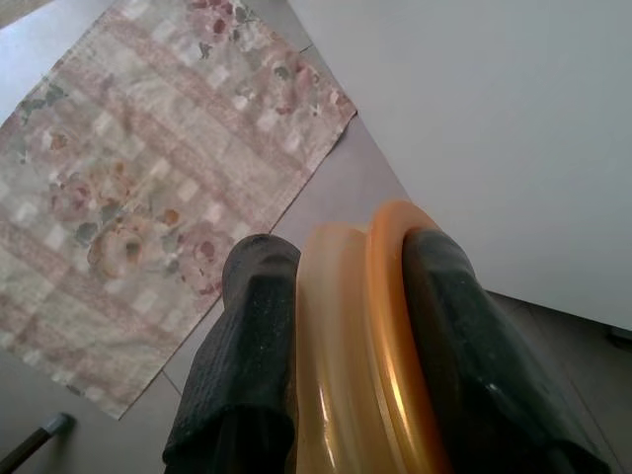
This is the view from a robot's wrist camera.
Prompt: Is the point at (x=271, y=81) farther from the camera than the point at (x=347, y=415), or is it the other way around?
Response: I'd go with the point at (x=271, y=81).

Prompt: Looking at this photo, what's the depth of the point at (x=334, y=46)? [meters]
Response: Approximately 0.586 m.

Prompt: What depth would a depth sensor at the camera report for the point at (x=118, y=59)? [meters]
Response: Depth: 0.596 m.

